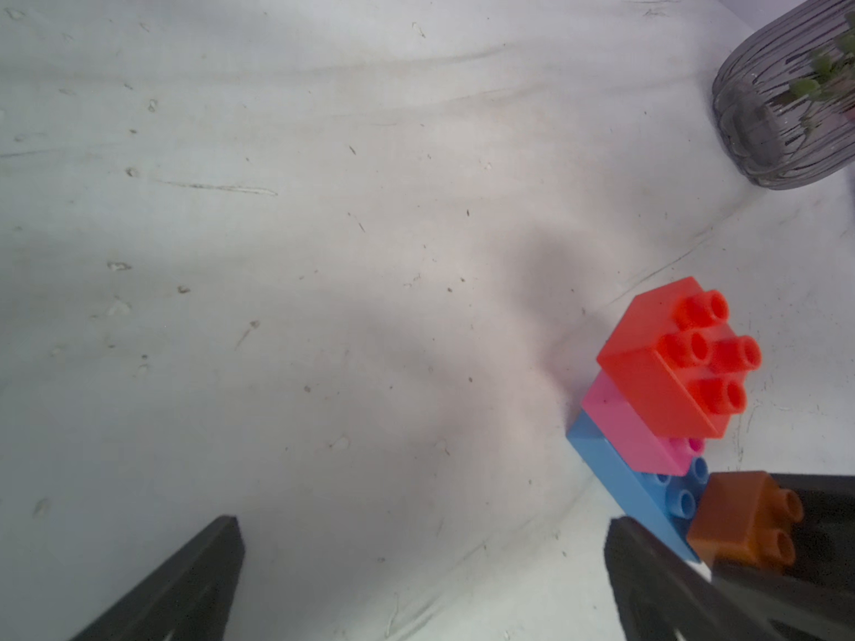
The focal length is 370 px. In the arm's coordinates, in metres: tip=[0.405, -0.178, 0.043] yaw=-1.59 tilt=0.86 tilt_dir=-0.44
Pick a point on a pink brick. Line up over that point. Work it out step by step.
Pink brick: pixel (660, 455)
Spot straight below the gripper: (395, 522)
Error right in the picture ≈ 0.075 m
Error up in the picture ≈ 0.017 m
Picture right, in the arm's axes = (cos(yaw), sin(yaw)) = (cos(-1.59), sin(-1.59)) = (-0.019, -1.000)
Picture up, in the arm's axes = (-sin(yaw), cos(yaw)) = (1.000, -0.019)
Move = error right × picture right + error up × picture up = 0.075 × (-0.019, -1.000) + 0.017 × (1.000, -0.019) = (0.016, -0.075) m
Target = tip + move = (0.405, -0.178) + (0.016, -0.075) = (0.421, -0.253) m
Length of the move = √(0.016² + (-0.075)²) = 0.077 m
Lined up before moving (within 0.02 m)? 0.077 ≥ 0.02, so no
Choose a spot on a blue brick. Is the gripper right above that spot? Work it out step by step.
Blue brick: pixel (656, 499)
Spot straight below the gripper: (395, 522)
Error right in the picture ≈ 0.093 m
Error up in the picture ≈ 0.003 m
Picture right, in the arm's axes = (cos(yaw), sin(yaw)) = (cos(-1.59), sin(-1.59)) = (-0.019, -1.000)
Picture up, in the arm's axes = (-sin(yaw), cos(yaw)) = (1.000, -0.019)
Move = error right × picture right + error up × picture up = 0.093 × (-0.019, -1.000) + 0.003 × (1.000, -0.019) = (0.001, -0.093) m
Target = tip + move = (0.405, -0.178) + (0.001, -0.093) = (0.406, -0.271) m
Length of the move = √(0.001² + (-0.093)²) = 0.093 m
Lined up (within 0.02 m)? 0.093 ≥ 0.02, so no
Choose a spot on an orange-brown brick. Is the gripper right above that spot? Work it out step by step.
Orange-brown brick: pixel (749, 513)
Spot straight below the gripper: (395, 522)
Error right in the picture ≈ 0.110 m
Error up in the picture ≈ 0.000 m
Picture right, in the arm's axes = (cos(yaw), sin(yaw)) = (cos(-1.59), sin(-1.59)) = (-0.019, -1.000)
Picture up, in the arm's axes = (-sin(yaw), cos(yaw)) = (1.000, -0.019)
Move = error right × picture right + error up × picture up = 0.110 × (-0.019, -1.000) + 0.000 × (1.000, -0.019) = (-0.002, -0.110) m
Target = tip + move = (0.405, -0.178) + (-0.002, -0.110) = (0.403, -0.288) m
Length of the move = √((-0.002)² + (-0.110)²) = 0.110 m
Lined up (within 0.02 m)? 0.110 ≥ 0.02, so no
